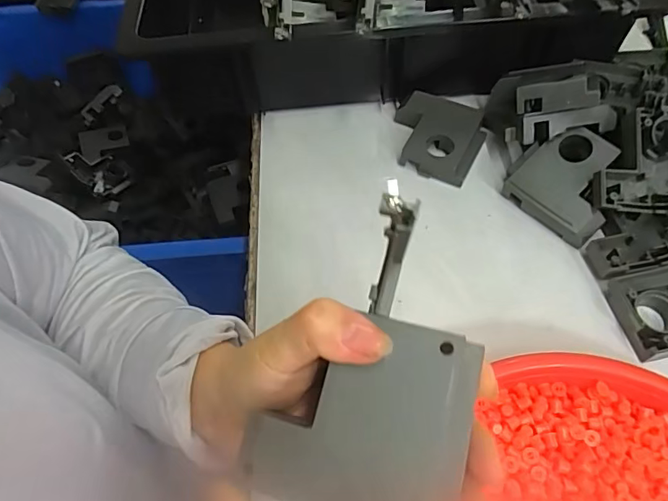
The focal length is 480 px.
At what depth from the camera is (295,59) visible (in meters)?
0.403

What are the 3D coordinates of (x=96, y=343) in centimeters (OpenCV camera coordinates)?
(-14.0, 5.5, 28.3)

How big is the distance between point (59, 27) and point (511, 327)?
831 mm

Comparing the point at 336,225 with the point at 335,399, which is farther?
the point at 336,225

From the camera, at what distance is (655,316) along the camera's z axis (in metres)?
0.341

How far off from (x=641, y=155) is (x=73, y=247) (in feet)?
1.350

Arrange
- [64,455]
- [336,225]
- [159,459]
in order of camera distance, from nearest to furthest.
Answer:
1. [64,455]
2. [159,459]
3. [336,225]

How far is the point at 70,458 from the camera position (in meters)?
0.214

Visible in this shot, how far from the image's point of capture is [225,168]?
2.642 ft

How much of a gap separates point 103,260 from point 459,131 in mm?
300

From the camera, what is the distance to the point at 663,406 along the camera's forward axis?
28.6cm

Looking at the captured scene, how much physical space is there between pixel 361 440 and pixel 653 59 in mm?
481

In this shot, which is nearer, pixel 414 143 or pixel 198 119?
pixel 414 143

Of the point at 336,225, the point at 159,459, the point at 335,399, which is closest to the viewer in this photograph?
the point at 335,399

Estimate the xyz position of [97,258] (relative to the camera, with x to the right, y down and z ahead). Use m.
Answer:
(-0.163, 0.006, 0.330)

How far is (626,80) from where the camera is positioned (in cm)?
41.9

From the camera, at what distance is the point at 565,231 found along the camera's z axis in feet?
1.193

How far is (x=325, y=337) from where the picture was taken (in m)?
0.173

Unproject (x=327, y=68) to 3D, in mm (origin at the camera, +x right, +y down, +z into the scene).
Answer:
(-6, -159, 418)

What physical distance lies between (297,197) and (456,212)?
0.442ft

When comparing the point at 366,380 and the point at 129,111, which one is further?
the point at 129,111

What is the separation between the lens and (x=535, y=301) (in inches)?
13.84

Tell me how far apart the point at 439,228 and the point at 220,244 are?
228mm
